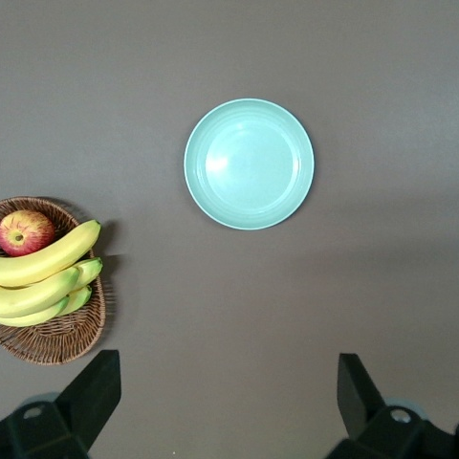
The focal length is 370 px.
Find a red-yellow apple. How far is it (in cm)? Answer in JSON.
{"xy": [24, 231], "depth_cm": 53.9}
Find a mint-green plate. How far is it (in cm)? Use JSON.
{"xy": [249, 158], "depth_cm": 58.4}
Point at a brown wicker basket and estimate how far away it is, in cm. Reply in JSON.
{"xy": [55, 341], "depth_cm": 62.2}
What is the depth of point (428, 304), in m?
0.620
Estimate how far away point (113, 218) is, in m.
0.605
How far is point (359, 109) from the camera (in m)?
0.577
